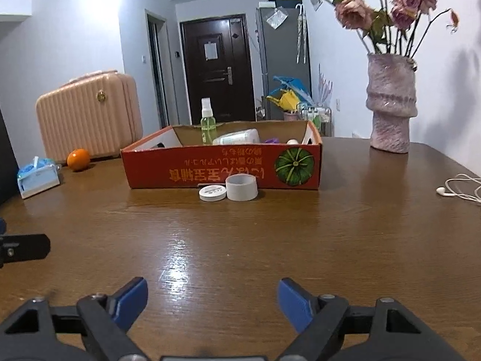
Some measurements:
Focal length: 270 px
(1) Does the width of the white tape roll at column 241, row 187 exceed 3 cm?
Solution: Yes.
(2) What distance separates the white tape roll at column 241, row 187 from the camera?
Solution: 375 mm.
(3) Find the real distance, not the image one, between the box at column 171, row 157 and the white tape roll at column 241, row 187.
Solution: 128 mm.
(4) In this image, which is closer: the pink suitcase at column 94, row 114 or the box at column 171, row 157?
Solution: The box.
